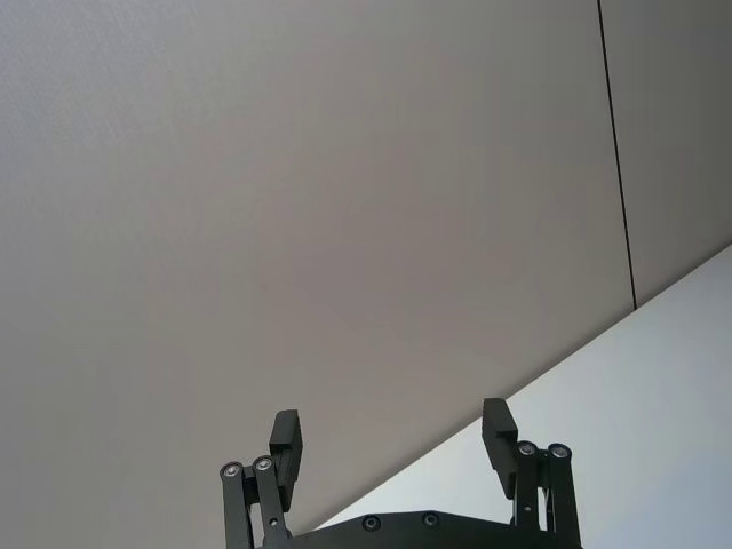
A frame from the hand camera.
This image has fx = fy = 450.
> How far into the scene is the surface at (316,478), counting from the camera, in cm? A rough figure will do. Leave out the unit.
40
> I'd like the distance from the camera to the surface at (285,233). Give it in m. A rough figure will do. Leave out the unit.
0.35
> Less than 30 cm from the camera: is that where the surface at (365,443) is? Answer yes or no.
no
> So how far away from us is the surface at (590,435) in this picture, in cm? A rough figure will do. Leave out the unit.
39
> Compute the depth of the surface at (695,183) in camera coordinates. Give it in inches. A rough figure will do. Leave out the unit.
23
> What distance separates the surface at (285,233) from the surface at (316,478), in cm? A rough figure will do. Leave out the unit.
22
